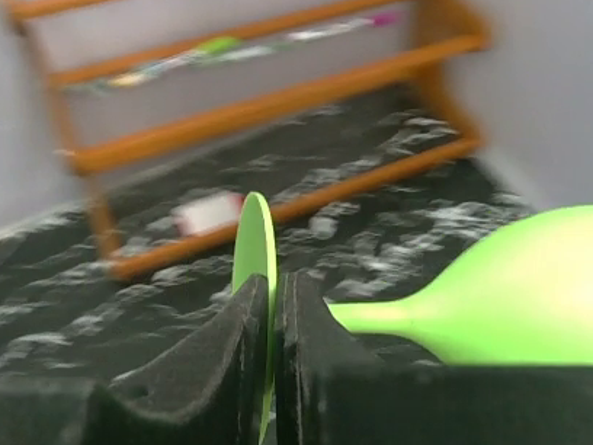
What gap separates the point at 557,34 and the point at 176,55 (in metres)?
0.41

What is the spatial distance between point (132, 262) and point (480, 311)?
0.52 meters

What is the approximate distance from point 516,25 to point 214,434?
668 millimetres

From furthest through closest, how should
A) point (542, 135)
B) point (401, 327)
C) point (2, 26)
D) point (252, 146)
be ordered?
point (252, 146) → point (542, 135) → point (2, 26) → point (401, 327)

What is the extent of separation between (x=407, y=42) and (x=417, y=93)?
0.09 metres

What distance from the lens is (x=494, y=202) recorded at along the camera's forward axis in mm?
708

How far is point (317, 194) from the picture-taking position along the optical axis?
0.70 m

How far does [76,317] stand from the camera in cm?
62.8

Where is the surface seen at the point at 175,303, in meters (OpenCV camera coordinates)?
(-0.134, 0.089, 0.635)

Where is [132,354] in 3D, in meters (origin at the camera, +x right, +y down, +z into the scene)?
(-0.171, 0.138, 0.601)

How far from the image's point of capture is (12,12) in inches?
18.16

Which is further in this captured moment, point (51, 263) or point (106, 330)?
point (51, 263)

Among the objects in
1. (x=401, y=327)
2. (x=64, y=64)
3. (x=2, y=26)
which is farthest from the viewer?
(x=64, y=64)

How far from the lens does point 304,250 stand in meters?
0.67

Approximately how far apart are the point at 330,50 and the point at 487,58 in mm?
194

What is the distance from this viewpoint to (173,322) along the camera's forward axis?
62.1 centimetres

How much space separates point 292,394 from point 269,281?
6.3 cm

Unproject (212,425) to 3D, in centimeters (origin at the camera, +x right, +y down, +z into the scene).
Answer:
(-1.1, 2.6, 7.5)

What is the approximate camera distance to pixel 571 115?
24.33 inches

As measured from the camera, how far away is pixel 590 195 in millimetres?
634

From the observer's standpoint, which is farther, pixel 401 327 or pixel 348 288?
pixel 348 288

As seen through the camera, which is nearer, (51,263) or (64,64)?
(64,64)

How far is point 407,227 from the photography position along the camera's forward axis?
0.69 meters
